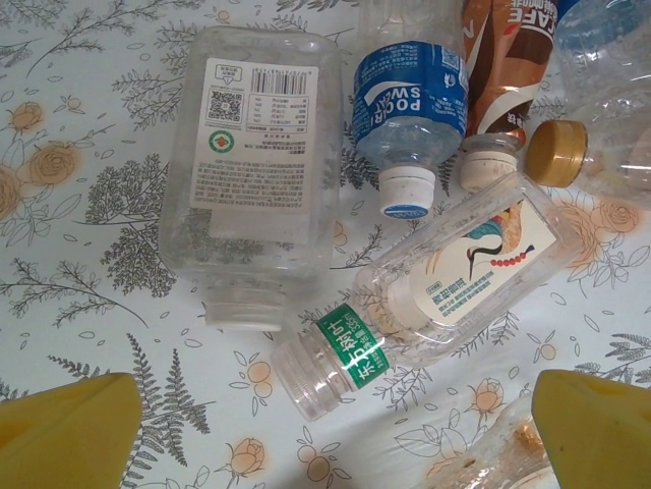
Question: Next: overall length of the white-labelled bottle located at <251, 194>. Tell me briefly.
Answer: Around 16.1 centimetres, longest side.

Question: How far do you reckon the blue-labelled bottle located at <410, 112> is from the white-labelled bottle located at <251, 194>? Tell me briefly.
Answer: 9.1 centimetres

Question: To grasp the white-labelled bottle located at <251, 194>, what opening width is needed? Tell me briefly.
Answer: The white-labelled bottle located at <251, 194>: about 8.7 centimetres.

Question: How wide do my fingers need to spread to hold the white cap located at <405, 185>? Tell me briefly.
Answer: Looks like 2.9 centimetres.

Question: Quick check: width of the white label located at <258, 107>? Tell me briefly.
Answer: I'd put it at 5.9 centimetres.

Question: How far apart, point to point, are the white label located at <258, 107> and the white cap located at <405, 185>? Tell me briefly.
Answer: Around 8.8 centimetres.

